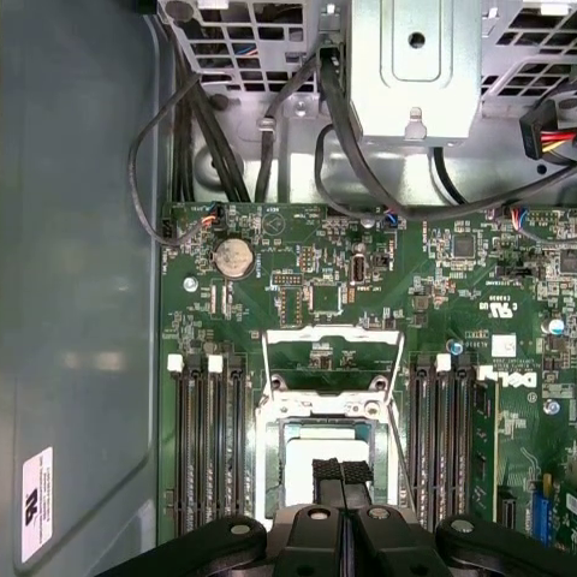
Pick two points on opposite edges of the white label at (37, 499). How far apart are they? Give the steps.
Actual span ≈ 3.0 cm
Endpoints: (37, 454), (37, 549)
Span in the image = 549 - 454 = 95 px
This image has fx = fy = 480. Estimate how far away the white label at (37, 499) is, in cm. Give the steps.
Distance = focal length · actual span / span in the image = 480 · 3.0 / 95 = 15.2 cm
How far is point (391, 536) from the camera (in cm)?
10.1
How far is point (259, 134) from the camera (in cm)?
27.4
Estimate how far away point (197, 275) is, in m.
0.256
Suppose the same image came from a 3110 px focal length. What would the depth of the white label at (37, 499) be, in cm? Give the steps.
Distance = focal length · actual span / span in the image = 3110 · 3.0 / 95 = 98.2 cm
